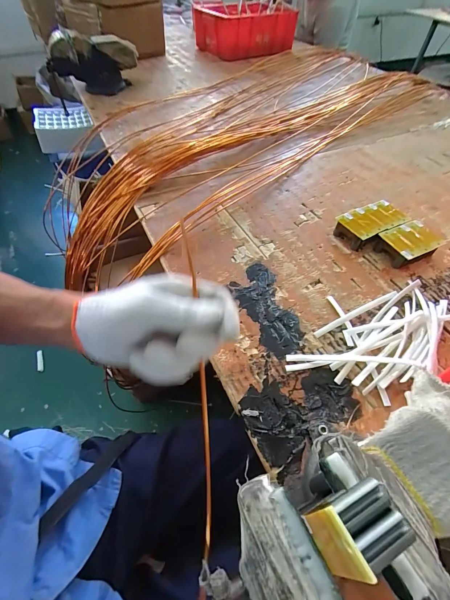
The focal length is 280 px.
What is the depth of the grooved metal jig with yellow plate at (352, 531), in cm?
16.1
